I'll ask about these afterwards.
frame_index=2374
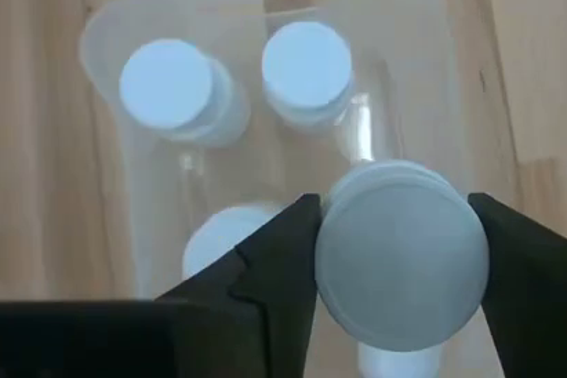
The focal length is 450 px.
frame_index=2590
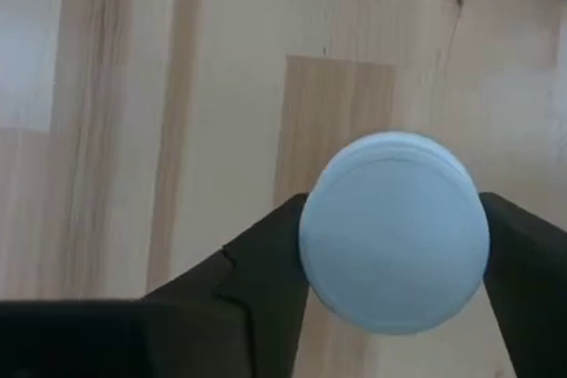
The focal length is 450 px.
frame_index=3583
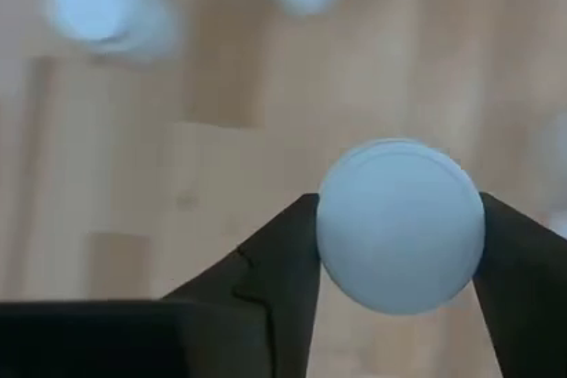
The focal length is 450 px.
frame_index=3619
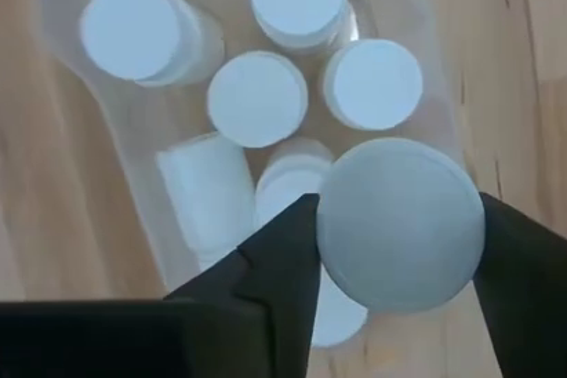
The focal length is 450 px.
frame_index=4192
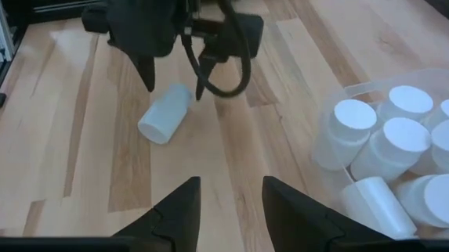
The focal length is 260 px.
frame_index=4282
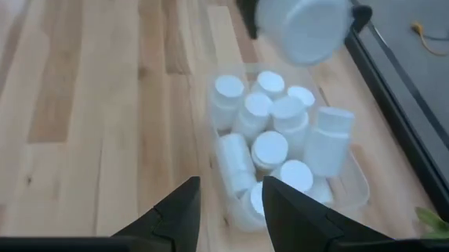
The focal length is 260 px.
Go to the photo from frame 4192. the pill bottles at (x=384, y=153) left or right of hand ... right
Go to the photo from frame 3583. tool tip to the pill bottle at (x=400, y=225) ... 1.8 centimeters
